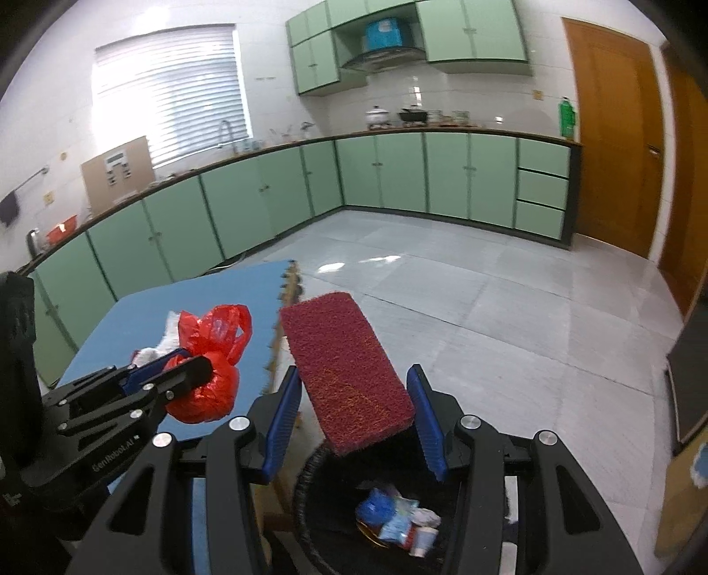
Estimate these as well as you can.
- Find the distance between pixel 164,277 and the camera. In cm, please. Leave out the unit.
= 151.6
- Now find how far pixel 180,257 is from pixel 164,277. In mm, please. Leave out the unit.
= 179
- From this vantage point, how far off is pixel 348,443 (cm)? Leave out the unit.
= 9.4
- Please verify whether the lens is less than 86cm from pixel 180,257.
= no
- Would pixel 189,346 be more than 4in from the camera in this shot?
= yes
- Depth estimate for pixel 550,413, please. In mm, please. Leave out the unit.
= 661
